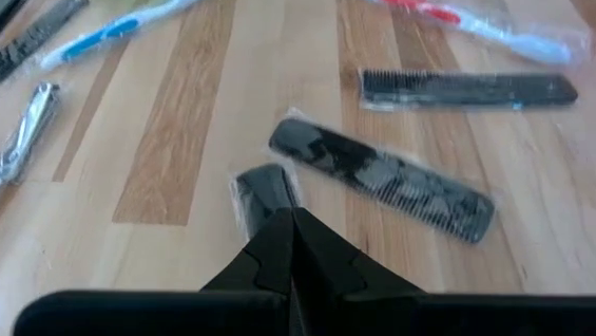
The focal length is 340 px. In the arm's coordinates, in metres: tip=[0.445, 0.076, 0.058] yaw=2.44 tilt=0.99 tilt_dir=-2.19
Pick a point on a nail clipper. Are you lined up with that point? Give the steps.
Nail clipper: pixel (32, 130)
Spot straight below the gripper: (298, 287)
Gap right in the image ≈ -0.181 m
Gap up in the image ≈ 0.110 m
Image right, in the arm's axes = (cos(yaw), sin(yaw)) = (cos(2.44), sin(2.44)) = (-0.764, 0.645)
Image up, in the arm's axes = (-sin(yaw), cos(yaw)) = (-0.645, -0.764)
Move = gap right · image right + gap up · image up = -0.181 · (-0.764, 0.645) + 0.110 · (-0.645, -0.764) = (0.067, -0.201) m
Target = tip + move = (0.445, 0.076) + (0.067, -0.201) = (0.512, -0.125) m
Distance to move = √(0.067² + (-0.201)²) = 0.212 m
Lined up (within 0.02 m)? 0.212 ≥ 0.02, so no
